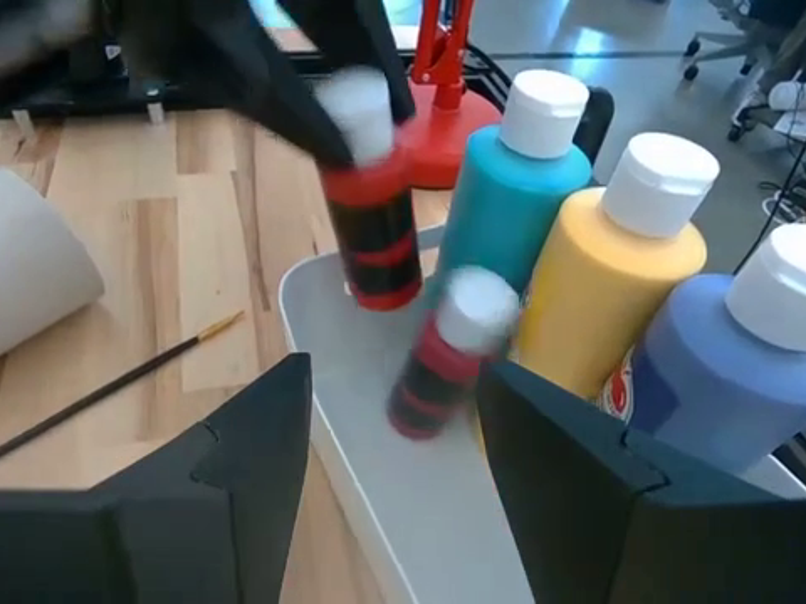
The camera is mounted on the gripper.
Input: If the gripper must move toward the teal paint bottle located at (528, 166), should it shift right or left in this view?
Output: Right.
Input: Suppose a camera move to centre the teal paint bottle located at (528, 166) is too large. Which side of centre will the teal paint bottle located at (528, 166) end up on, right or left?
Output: Left.
